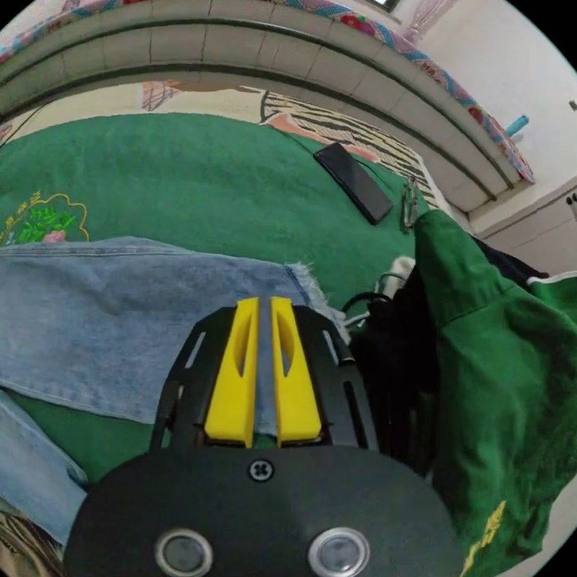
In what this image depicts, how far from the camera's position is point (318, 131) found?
24.30 inches

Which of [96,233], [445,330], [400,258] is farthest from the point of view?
[400,258]

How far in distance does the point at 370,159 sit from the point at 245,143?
443 millimetres

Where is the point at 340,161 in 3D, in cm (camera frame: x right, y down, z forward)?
(14.8, -35.0, 54.1)

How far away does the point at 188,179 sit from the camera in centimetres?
39.8

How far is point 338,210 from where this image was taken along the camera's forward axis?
0.507 meters

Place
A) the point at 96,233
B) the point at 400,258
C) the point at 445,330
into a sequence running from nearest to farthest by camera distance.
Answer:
the point at 445,330 < the point at 96,233 < the point at 400,258

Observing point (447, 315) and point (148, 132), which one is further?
point (148, 132)

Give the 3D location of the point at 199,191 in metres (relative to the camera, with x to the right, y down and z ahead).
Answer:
(-0.178, -0.204, 0.399)

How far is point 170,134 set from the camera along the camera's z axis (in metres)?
0.412

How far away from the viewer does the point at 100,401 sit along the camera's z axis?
23.1 centimetres

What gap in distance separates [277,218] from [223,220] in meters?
0.111

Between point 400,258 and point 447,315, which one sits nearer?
point 447,315

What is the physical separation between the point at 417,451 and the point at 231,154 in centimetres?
63.0

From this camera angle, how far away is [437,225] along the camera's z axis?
211 mm

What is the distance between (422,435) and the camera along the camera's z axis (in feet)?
0.570

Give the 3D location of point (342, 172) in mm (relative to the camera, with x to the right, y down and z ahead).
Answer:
(149, -310, 532)

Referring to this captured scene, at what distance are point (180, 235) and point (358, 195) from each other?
1.436 ft

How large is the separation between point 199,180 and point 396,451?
0.570m

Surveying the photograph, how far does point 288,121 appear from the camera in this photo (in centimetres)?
58.7

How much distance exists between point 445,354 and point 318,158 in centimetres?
53.6

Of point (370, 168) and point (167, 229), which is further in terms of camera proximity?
point (370, 168)

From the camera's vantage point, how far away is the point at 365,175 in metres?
0.563
